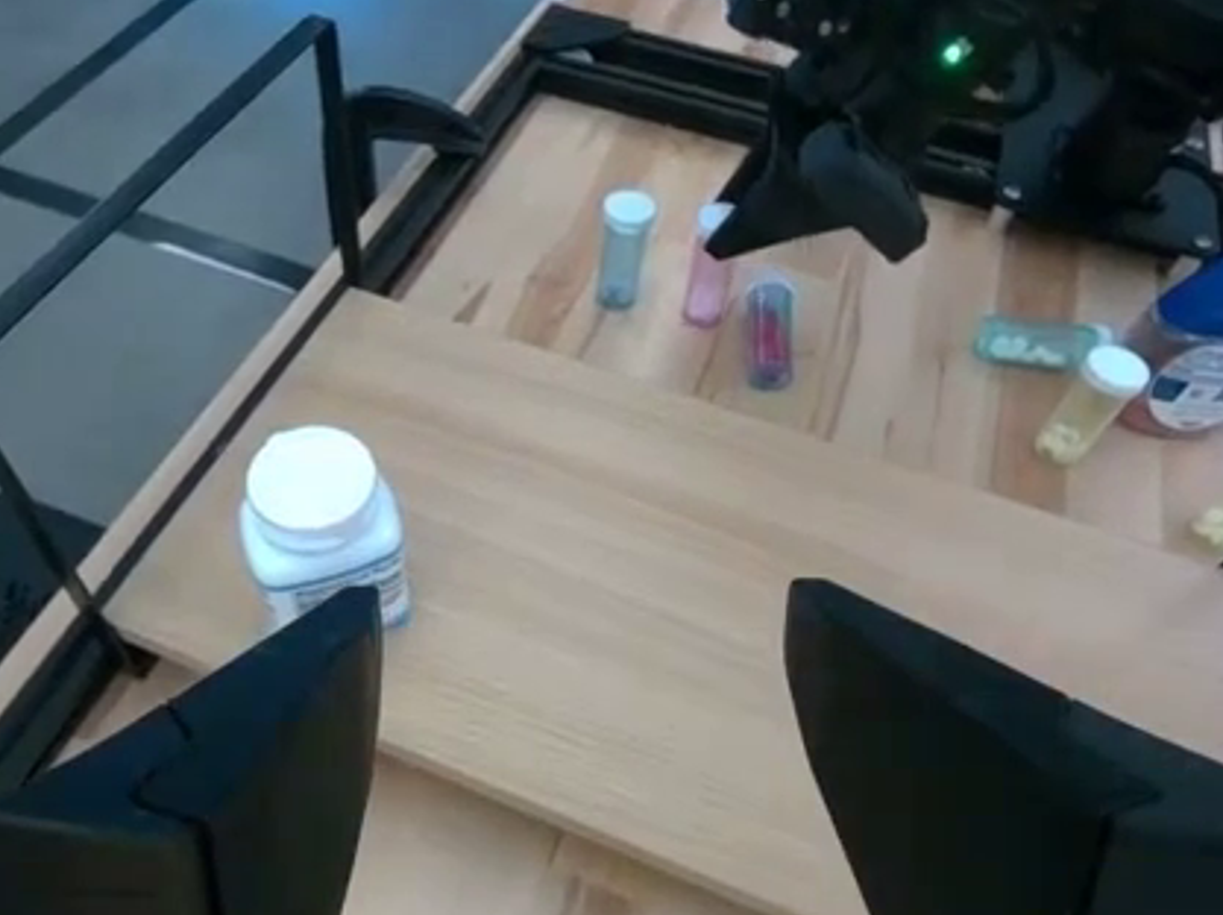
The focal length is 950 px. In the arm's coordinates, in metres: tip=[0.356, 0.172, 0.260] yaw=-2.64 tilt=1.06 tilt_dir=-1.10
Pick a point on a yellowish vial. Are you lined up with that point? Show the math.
Yellowish vial: pixel (1110, 379)
Spot straight below the gripper: below the image
Offset right in the image ≈ 0.274 m
Offset up in the image ≈ 0.246 m
Image right, in the arm's axes = (cos(yaw), sin(yaw)) = (cos(-2.64), sin(-2.64)) = (-0.877, -0.481)
Image up, in the arm's axes = (-sin(yaw), cos(yaw)) = (0.481, -0.877)
Move = offset right × image right + offset up × image up = 0.274 × (-0.877, -0.481) + 0.246 × (0.481, -0.877) = (-0.122, -0.348) m
Goal = tip + move = (0.356, 0.172) + (-0.122, -0.348) = (0.234, -0.176) m
Length of the move = √((-0.122)² + (-0.348)²) = 0.369 m
Lined up (within 0.02 m)? 0.369 ≥ 0.02, so no
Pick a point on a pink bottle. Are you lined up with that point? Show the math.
Pink bottle: pixel (711, 274)
Spot straight below the gripper: below the image
Offset right in the image ≈ 0.115 m
Offset up in the image ≈ 0.355 m
Image right, in the arm's axes = (cos(yaw), sin(yaw)) = (cos(-2.64), sin(-2.64)) = (-0.877, -0.481)
Image up, in the arm's axes = (-sin(yaw), cos(yaw)) = (0.481, -0.877)
Move = offset right × image right + offset up × image up = 0.115 × (-0.877, -0.481) + 0.355 × (0.481, -0.877) = (0.070, -0.367) m
Goal = tip + move = (0.356, 0.172) + (0.070, -0.367) = (0.426, -0.195) m
Length of the move = √(0.070² + (-0.367)²) = 0.374 m
Lined up (within 0.02 m)? 0.374 ≥ 0.02, so no
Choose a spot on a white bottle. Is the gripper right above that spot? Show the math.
White bottle: pixel (321, 520)
Spot straight below the gripper: below the image
Offset right in the image ≈ -0.057 m
Offset up in the image ≈ 0.112 m
Image right, in the arm's axes = (cos(yaw), sin(yaw)) = (cos(-2.64), sin(-2.64)) = (-0.877, -0.481)
Image up, in the arm's axes = (-sin(yaw), cos(yaw)) = (0.481, -0.877)
Move = offset right × image right + offset up × image up = -0.057 × (-0.877, -0.481) + 0.112 × (0.481, -0.877) = (0.104, -0.071) m
Goal = tip + move = (0.356, 0.172) + (0.104, -0.071) = (0.460, 0.101) m
Length of the move = √(0.104² + (-0.071)²) = 0.126 m
Lined up (within 0.02 m)? 0.126 ≥ 0.02, so no
